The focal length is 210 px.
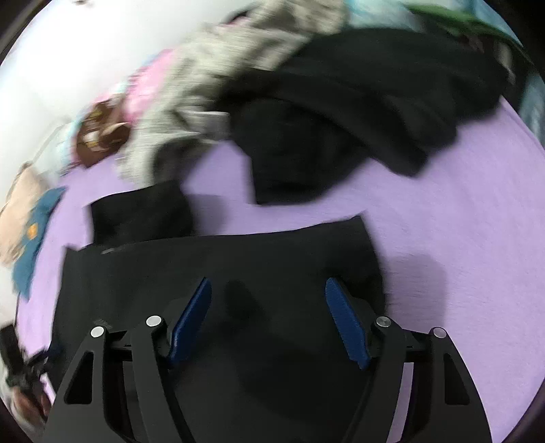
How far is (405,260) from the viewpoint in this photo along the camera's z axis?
5.96 inches

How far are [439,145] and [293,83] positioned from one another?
19.2 cm

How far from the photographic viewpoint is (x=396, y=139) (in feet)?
0.60

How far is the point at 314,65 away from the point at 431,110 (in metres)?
0.17

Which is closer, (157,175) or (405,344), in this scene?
(405,344)

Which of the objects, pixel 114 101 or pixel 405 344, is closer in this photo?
pixel 405 344

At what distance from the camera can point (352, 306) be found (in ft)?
0.28

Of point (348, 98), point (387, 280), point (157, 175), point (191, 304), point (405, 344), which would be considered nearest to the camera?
point (405, 344)

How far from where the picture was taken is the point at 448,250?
0.440 ft

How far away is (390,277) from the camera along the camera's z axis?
0.15 meters

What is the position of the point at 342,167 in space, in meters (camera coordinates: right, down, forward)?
(0.078, -0.066, 0.210)

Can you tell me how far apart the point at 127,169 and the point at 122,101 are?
0.52 meters

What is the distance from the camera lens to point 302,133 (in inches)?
8.15

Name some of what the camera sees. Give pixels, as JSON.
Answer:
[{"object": "sleeve-like strip", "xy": [139, 214]}, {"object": "black cloth", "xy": [358, 232]}]

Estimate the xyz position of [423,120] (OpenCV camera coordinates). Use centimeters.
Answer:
(16.9, -12.0, 16.2)

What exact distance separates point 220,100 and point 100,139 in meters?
0.55

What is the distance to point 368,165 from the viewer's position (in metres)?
0.21

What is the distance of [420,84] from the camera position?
0.532ft
